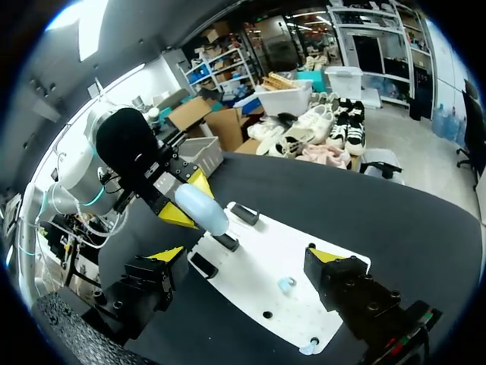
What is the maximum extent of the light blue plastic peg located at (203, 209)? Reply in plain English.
The true length of the light blue plastic peg located at (203, 209), not its pixel size, is 0.058 m.
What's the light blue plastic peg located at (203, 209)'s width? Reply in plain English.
In reality, the light blue plastic peg located at (203, 209) is 0.024 m wide.
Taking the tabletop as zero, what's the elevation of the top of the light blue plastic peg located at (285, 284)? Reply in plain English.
Measured up from the tabletop, the highest point of the light blue plastic peg located at (285, 284) is at 0.041 m.
